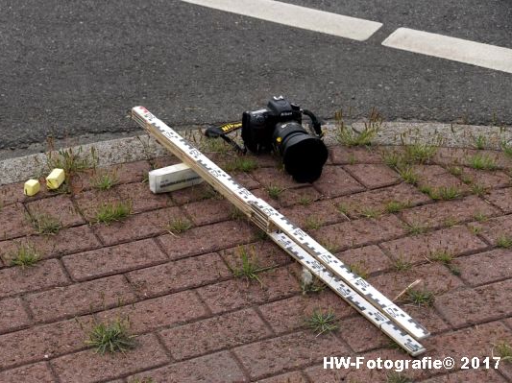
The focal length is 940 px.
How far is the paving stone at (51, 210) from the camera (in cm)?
419.5
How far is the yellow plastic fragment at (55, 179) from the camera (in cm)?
430.9
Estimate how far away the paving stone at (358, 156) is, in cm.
469.5
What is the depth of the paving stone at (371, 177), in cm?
453.9
